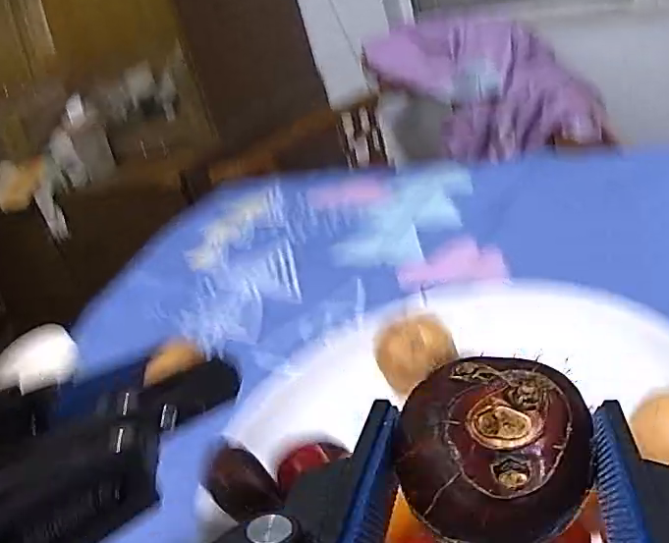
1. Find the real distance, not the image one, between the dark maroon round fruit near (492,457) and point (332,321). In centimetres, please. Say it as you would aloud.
thirty-four centimetres
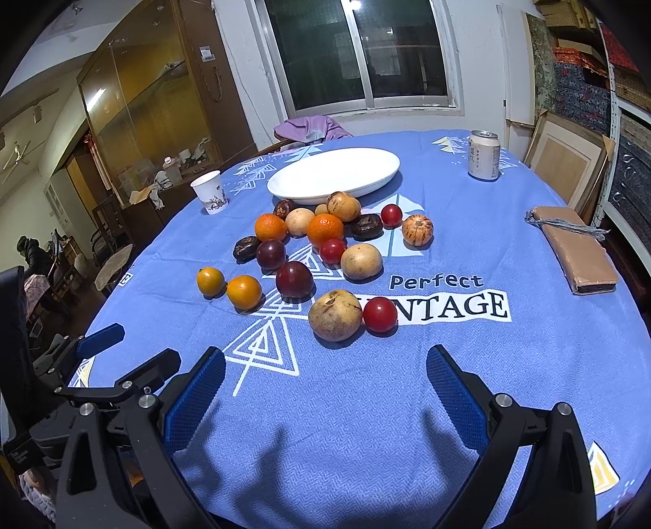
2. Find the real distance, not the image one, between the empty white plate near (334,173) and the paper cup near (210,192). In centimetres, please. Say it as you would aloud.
twenty-seven centimetres
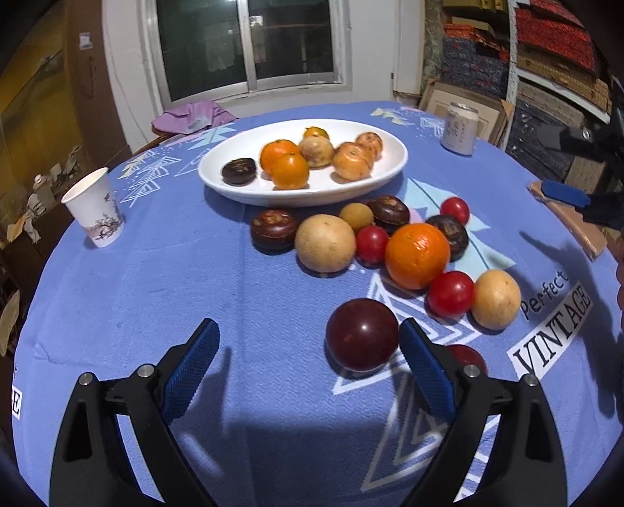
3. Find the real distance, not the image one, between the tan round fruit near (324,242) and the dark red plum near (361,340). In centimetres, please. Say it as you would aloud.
eight centimetres
